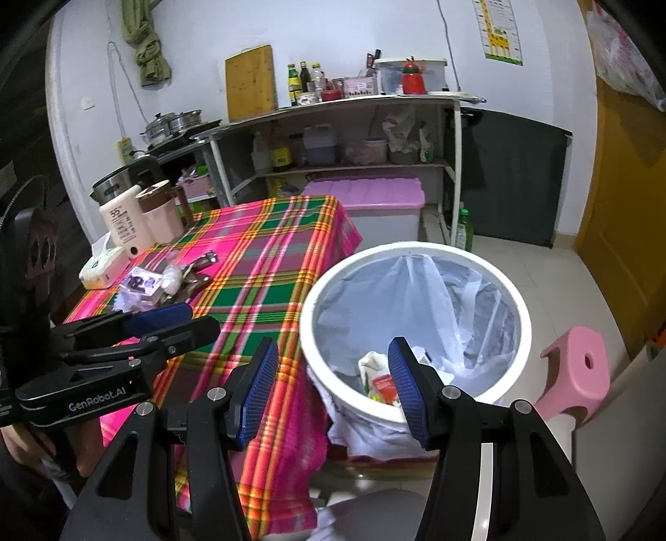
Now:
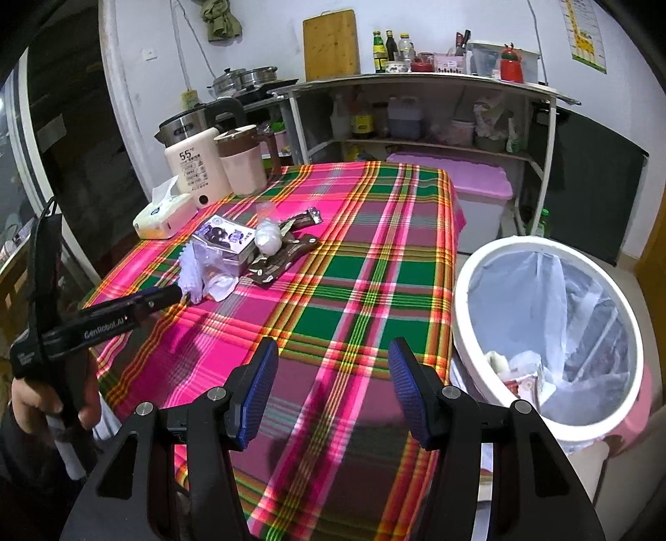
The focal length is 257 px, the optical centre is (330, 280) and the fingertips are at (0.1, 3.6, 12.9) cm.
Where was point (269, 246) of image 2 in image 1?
[171, 288]
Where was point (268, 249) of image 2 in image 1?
[170, 290]
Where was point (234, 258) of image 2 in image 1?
[149, 299]
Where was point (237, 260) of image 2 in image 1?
[151, 301]
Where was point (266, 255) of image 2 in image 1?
[170, 295]
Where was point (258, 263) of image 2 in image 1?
[167, 301]
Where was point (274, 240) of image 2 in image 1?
[174, 283]
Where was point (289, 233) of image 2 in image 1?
[191, 275]
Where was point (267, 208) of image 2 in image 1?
[178, 255]
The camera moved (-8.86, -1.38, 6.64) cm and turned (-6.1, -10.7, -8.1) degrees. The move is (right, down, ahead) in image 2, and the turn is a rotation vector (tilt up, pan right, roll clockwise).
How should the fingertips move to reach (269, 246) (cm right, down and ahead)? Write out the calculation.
Same point in image 1: (171, 288)
Lens distortion: too large to triangulate
Estimated depth ≈ 25.8 cm
Right of the camera ≈ -6.3 cm
Down from the camera ≈ -3.5 cm
From the fingertips = (right, down, depth) - fingertips = (-6.3, -3.5, 25.8) - (0.1, 3.6, 12.9) = (-6.4, -7.1, 12.9) cm
Between the fingers? no
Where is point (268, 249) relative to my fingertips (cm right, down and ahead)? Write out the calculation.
Same point in image 1: (170, 290)
Lens distortion: too large to triangulate
Estimated depth ≈ 25.9 cm
Right of the camera ≈ -6.5 cm
Down from the camera ≈ -3.2 cm
From the fingertips = (right, down, depth) - fingertips = (-6.5, -3.2, 25.9) - (0.1, 3.6, 12.9) = (-6.6, -6.8, 13.0) cm
Between the fingers? no
